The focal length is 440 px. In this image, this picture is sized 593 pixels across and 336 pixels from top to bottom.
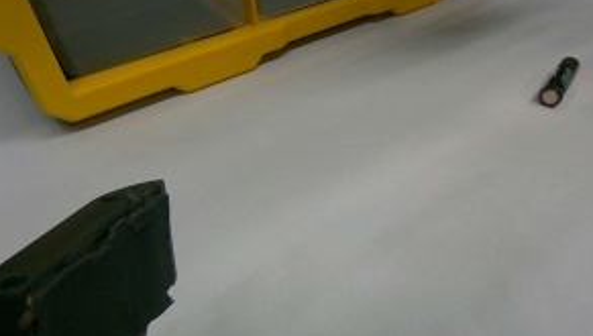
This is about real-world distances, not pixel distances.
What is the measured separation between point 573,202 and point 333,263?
0.410 ft

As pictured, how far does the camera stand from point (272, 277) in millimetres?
186

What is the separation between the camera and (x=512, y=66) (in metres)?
0.304

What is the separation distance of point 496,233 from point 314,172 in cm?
9.5

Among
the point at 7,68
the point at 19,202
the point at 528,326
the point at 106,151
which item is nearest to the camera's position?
the point at 528,326

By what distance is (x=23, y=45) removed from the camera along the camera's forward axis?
0.230 meters

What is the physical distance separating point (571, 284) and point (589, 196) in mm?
59

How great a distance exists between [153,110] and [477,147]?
193 millimetres

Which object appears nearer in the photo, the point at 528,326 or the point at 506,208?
the point at 528,326

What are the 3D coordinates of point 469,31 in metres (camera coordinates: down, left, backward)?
(-0.110, -0.140, -0.345)

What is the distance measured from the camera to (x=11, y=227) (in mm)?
217

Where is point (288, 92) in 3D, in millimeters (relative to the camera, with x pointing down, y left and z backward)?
(-48, 4, -289)

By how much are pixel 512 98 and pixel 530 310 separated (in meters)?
0.157

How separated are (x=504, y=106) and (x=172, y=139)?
0.201 metres

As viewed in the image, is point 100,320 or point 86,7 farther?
point 86,7

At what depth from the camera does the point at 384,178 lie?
22.6 centimetres

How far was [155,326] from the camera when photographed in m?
0.172

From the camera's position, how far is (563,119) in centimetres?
25.4

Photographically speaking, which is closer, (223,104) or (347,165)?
(347,165)

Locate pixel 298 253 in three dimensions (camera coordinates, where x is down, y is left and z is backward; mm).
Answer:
(38, -1, -194)

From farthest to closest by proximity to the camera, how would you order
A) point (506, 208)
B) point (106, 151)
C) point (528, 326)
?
point (106, 151)
point (506, 208)
point (528, 326)

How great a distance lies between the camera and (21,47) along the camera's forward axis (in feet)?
0.754

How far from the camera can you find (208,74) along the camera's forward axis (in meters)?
0.294
